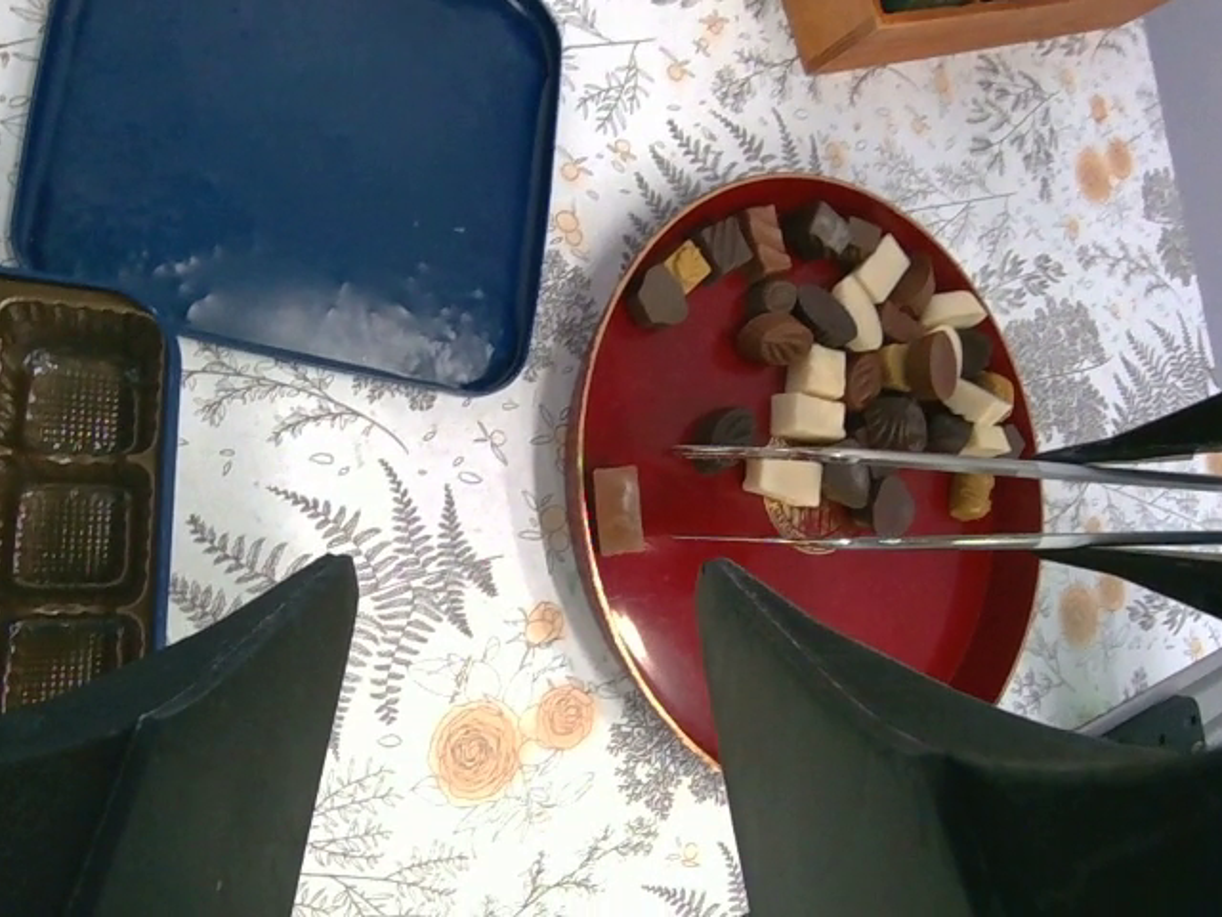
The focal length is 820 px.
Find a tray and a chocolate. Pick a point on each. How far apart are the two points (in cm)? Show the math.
Tray: pixel (283, 176), depth: about 31.0 cm
Chocolate: pixel (774, 339), depth: about 38.2 cm
Offset in the image plane: about 21.3 cm
Depth offset = 38.2 - 31.0 = 7.2 cm
Straight-line distance = sqrt(offset in the image plane^2 + depth offset^2) = sqrt(21.3^2 + 7.2^2) = 22.5 cm
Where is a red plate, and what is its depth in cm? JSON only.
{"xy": [936, 606], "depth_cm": 44.6}
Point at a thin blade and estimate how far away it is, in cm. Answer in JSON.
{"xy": [818, 453], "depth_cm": 37.9}
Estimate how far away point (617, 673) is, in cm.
35.5
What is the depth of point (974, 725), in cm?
7.5
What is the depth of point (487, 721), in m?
0.326
